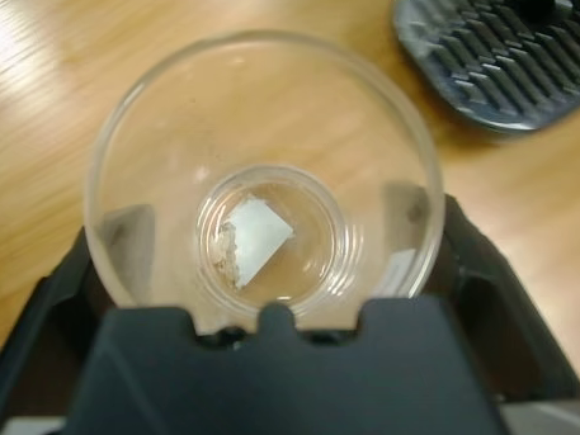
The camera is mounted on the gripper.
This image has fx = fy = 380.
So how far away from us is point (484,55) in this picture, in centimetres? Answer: Looks like 14.8 centimetres.
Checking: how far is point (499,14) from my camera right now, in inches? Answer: Maybe 5.9 inches.
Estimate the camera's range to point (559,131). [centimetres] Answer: I'd estimate 16.8 centimetres.
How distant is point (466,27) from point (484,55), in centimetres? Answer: They're about 1.3 centimetres apart.
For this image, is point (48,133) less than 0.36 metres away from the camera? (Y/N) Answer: Y
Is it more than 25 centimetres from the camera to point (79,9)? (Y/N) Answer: N
